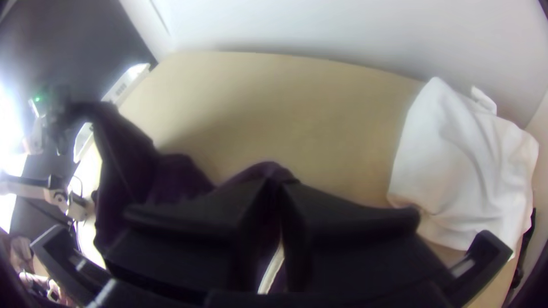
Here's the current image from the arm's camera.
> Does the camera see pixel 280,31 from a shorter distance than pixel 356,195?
No
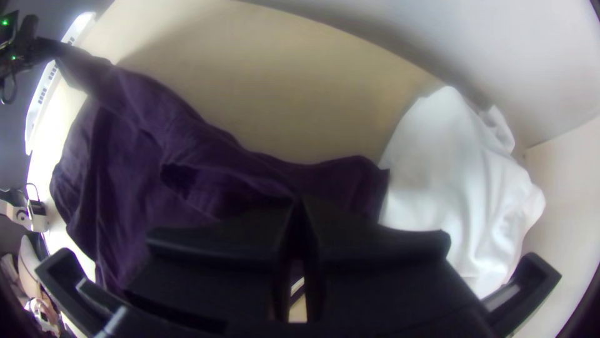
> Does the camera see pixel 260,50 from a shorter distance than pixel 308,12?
Yes
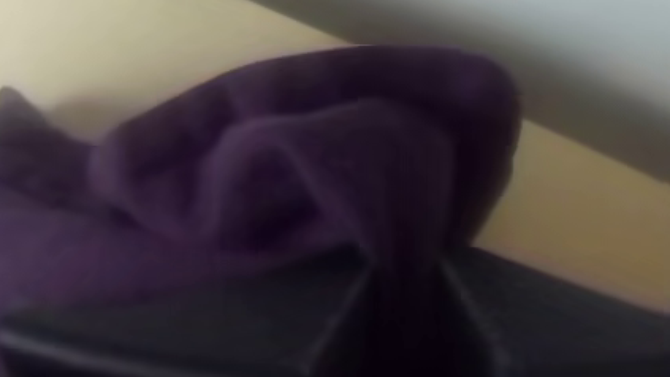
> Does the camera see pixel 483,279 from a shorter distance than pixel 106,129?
Yes
